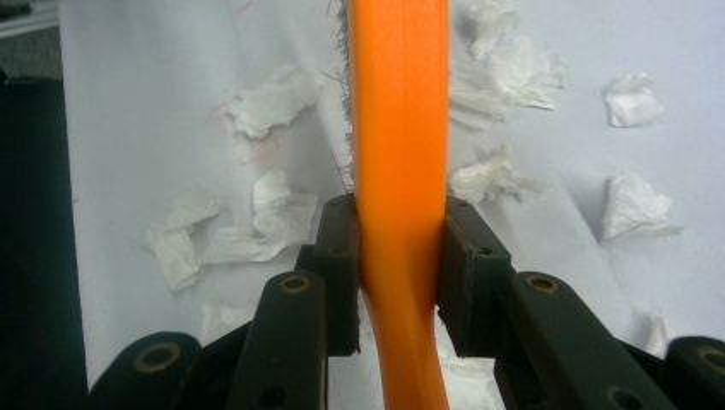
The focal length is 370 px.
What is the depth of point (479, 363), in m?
0.176
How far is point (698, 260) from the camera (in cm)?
19.9
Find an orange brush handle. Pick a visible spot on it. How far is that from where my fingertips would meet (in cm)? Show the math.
Where the fingertips would meet: at (391, 226), depth ≈ 11.2 cm
Orange brush handle: at (399, 28), depth ≈ 8.0 cm
Forward = object depth - fingertip depth = 8.0 - 11.2 = -3.2 cm
Right of the fingertips ≈ -0.1 cm
Down from the fingertips ≈ -4.5 cm
Straight-line distance = sqrt(forward^2 + right^2 + down^2) = sqrt((-3.2)^2 + (-0.1)^2 + (-4.5)^2) = 5.5 cm
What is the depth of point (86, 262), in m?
0.188
